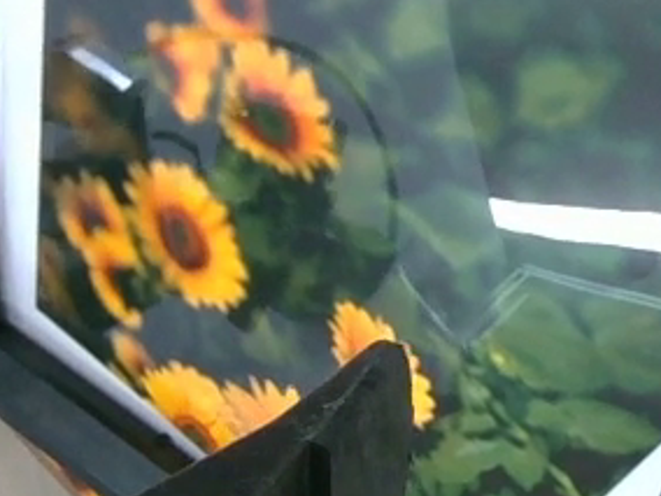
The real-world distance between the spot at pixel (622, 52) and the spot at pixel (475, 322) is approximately 3.8 inches.
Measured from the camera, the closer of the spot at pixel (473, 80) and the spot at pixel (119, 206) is the spot at pixel (473, 80).
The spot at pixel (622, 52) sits 8.7 inches from the camera.
